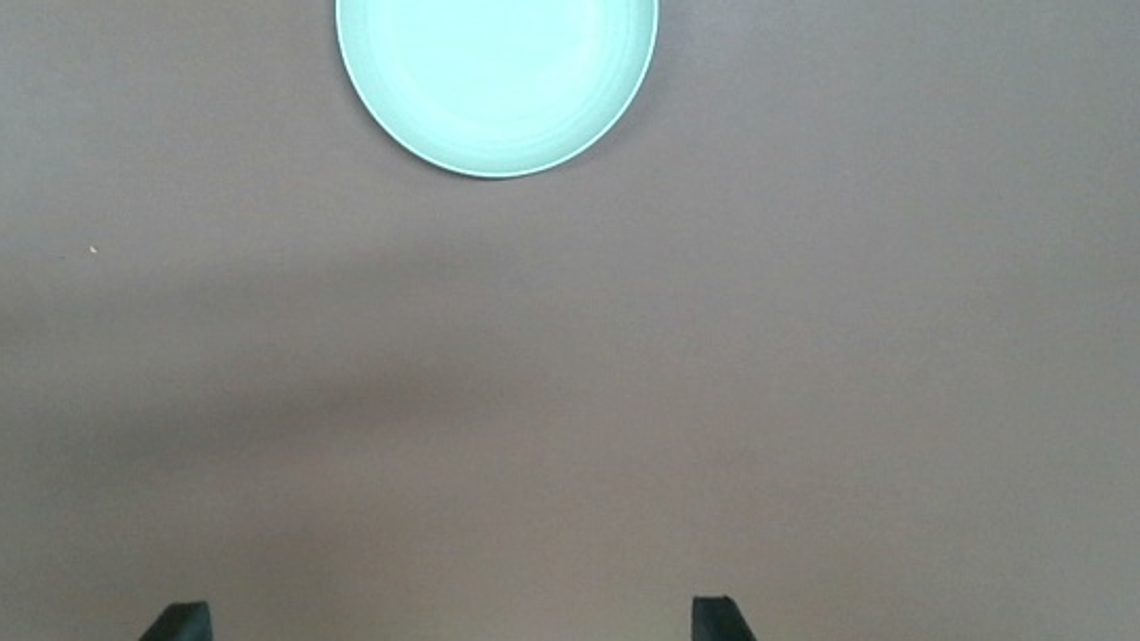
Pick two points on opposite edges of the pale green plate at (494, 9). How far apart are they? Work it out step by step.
Physical size: about 22.3 cm
Opposite edges: (336, 7), (656, 7)
Apparent size = 656 - 336 = 320 px
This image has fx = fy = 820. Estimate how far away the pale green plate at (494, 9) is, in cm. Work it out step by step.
Depth = focal length * physical size / apparent size = 820 * 22.3 / 320 = 57.1 cm
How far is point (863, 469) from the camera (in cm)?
68.0
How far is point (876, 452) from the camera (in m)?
0.677
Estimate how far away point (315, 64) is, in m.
0.593
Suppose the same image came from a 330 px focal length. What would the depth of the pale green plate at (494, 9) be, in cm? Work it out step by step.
Depth = focal length * physical size / apparent size = 330 * 22.3 / 320 = 23.0 cm
